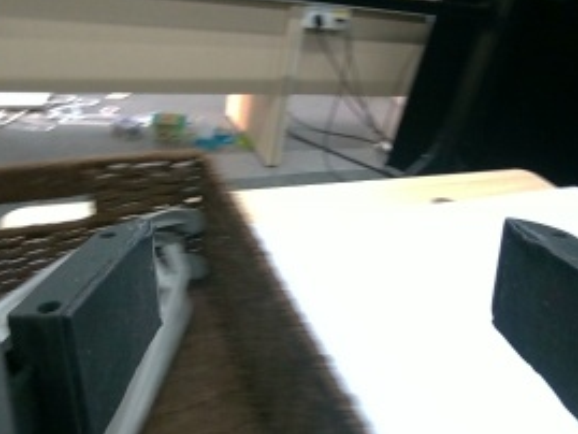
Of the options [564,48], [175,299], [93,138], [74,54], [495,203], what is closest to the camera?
[175,299]

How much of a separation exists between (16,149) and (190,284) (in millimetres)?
1748

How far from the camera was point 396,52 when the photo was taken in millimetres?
1862

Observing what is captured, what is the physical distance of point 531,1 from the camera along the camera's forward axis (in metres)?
1.30

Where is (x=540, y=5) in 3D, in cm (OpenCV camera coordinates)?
(69.5, -58.5, 127.2)

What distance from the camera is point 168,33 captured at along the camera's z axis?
5.127 feet

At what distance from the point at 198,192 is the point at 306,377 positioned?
196 millimetres

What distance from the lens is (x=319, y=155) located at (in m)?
2.14

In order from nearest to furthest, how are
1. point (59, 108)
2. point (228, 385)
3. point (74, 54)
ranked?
point (228, 385) → point (74, 54) → point (59, 108)

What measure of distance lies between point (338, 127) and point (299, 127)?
0.19m

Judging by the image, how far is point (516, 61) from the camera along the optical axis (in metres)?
1.37

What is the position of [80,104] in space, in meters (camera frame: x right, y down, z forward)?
(-1.006, -0.544, 2.238)

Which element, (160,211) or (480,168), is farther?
(480,168)

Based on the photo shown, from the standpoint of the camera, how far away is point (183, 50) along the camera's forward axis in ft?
5.30

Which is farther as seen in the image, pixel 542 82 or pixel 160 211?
pixel 542 82

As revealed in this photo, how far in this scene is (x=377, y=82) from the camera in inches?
75.65

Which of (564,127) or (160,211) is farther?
(564,127)

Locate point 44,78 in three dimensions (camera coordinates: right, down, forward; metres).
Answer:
(-0.794, -0.449, 1.499)

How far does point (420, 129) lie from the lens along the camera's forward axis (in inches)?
65.64

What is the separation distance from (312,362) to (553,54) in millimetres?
1348

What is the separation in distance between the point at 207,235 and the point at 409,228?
27.5 centimetres

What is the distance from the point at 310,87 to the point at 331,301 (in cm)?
153.2

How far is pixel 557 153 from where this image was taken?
4.158 feet
